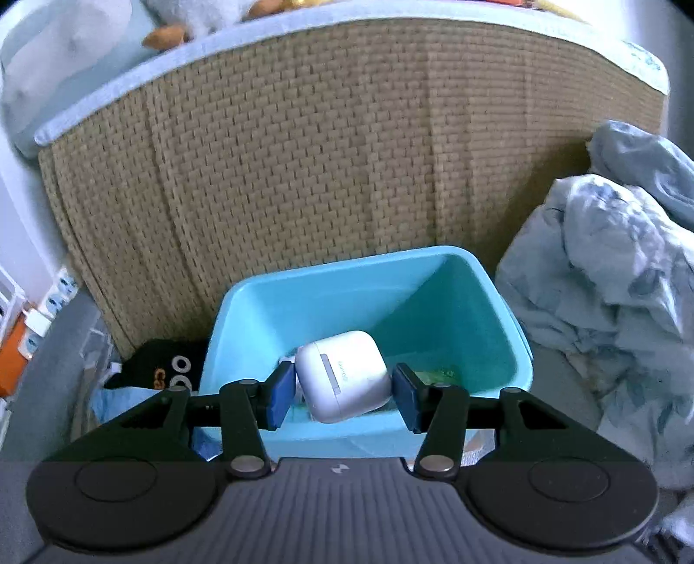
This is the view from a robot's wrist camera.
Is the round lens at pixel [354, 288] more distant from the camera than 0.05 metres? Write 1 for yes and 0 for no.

The camera can't see the round lens from here.

